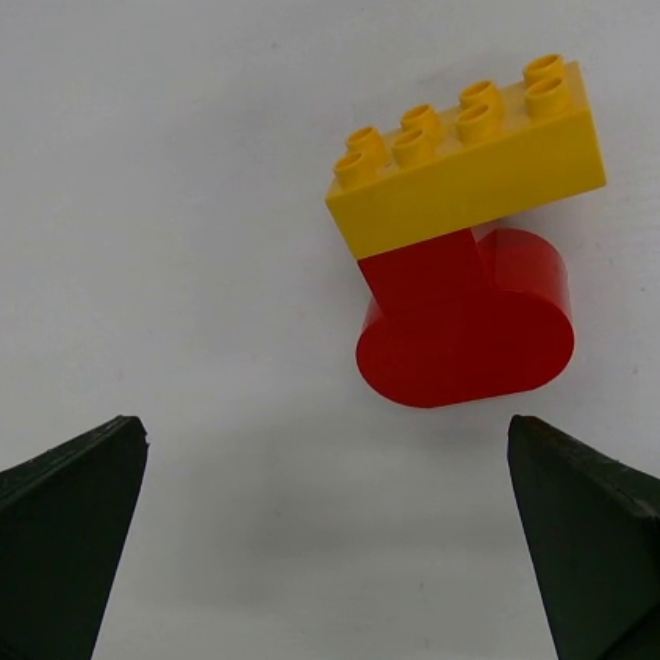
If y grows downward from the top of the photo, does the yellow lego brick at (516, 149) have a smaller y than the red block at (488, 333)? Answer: yes
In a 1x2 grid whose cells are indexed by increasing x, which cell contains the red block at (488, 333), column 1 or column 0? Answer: column 1
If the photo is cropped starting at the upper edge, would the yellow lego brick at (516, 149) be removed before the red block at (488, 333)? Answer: yes
